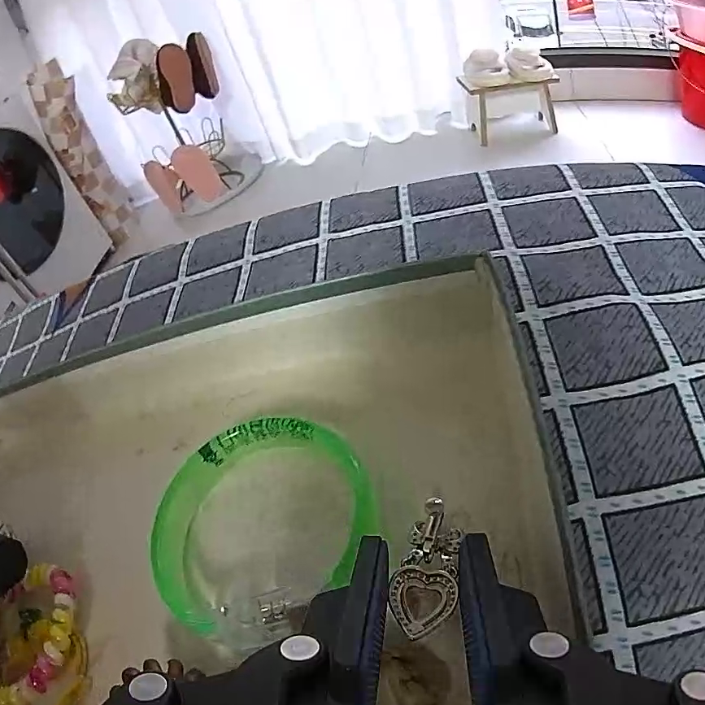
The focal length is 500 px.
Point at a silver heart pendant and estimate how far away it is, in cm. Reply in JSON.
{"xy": [421, 600], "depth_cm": 12.2}
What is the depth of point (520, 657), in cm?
7.7
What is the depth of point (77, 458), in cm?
18.7
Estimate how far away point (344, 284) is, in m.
0.16
